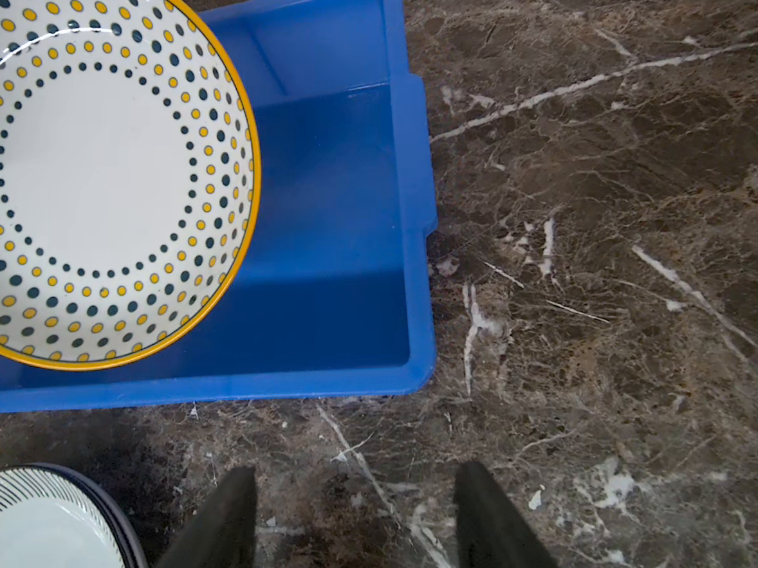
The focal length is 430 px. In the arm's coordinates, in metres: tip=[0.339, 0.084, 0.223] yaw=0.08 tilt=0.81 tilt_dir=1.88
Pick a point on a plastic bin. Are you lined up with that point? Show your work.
Plastic bin: pixel (320, 323)
Where the gripper would land, going straight down: (424, 424)
Offset right in the image ≈ -0.072 m
Offset up in the image ≈ 0.064 m
Image right, in the arm's axes = (cos(yaw), sin(yaw)) = (cos(0.08), sin(0.08)) = (0.997, 0.080)
Image up, in the arm's axes = (-sin(yaw), cos(yaw)) = (-0.080, 0.997)
Move = offset right · image right + offset up · image up = -0.072 · (0.997, 0.080) + 0.064 · (-0.080, 0.997) = (-0.077, 0.058) m
Goal = tip + move = (0.339, 0.084) + (-0.077, 0.058) = (0.262, 0.142) m
Distance to move = √((-0.077)² + 0.058²) = 0.096 m
Lined up (within 0.02 m)? 0.096 ≥ 0.02, so no
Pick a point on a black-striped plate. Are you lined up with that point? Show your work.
Black-striped plate: pixel (28, 551)
Where the gripper would land, going straight down: (424, 424)
Offset right in the image ≈ -0.289 m
Offset up in the image ≈ -0.083 m
Image right, in the arm's axes = (cos(yaw), sin(yaw)) = (cos(0.08), sin(0.08)) = (0.997, 0.080)
Image up, in the arm's axes = (-sin(yaw), cos(yaw)) = (-0.080, 0.997)
Move = offset right · image right + offset up · image up = -0.289 · (0.997, 0.080) + (-0.083) · (-0.080, 0.997) = (-0.281, -0.106) m
Goal = tip + move = (0.339, 0.084) + (-0.281, -0.106) = (0.058, -0.022) m
Distance to move = √((-0.281)² + (-0.106)²) = 0.300 m
Lined up (within 0.02 m)? 0.300 ≥ 0.02, so no
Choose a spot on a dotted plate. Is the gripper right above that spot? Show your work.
Dotted plate: pixel (71, 226)
Where the gripper would land, going straight down: (424, 424)
Offset right in the image ≈ -0.195 m
Offset up in the image ≈ 0.107 m
Image right, in the arm's axes = (cos(yaw), sin(yaw)) = (cos(0.08), sin(0.08)) = (0.997, 0.080)
Image up, in the arm's axes = (-sin(yaw), cos(yaw)) = (-0.080, 0.997)
Move = offset right · image right + offset up · image up = -0.195 · (0.997, 0.080) + 0.107 · (-0.080, 0.997) = (-0.203, 0.091) m
Goal = tip + move = (0.339, 0.084) + (-0.203, 0.091) = (0.136, 0.175) m
Distance to move = √((-0.203)² + 0.091²) = 0.222 m
Lined up (within 0.02 m)? 0.222 ≥ 0.02, so no
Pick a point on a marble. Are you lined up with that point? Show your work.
Marble: pixel (701, 258)
Where the gripper would land, going straight down: (424, 424)
Offset right in the image ≈ 0.184 m
Offset up in the image ≈ 0.096 m
Image right, in the arm's axes = (cos(yaw), sin(yaw)) = (cos(0.08), sin(0.08)) = (0.997, 0.080)
Image up, in the arm's axes = (-sin(yaw), cos(yaw)) = (-0.080, 0.997)
Move = offset right · image right + offset up · image up = 0.184 · (0.997, 0.080) + 0.096 · (-0.080, 0.997) = (0.176, 0.110) m
Goal = tip + move = (0.339, 0.084) + (0.176, 0.110) = (0.515, 0.194) m
Distance to move = √(0.176² + 0.110²) = 0.208 m
Lined up (within 0.02 m)? 0.208 ≥ 0.02, so no
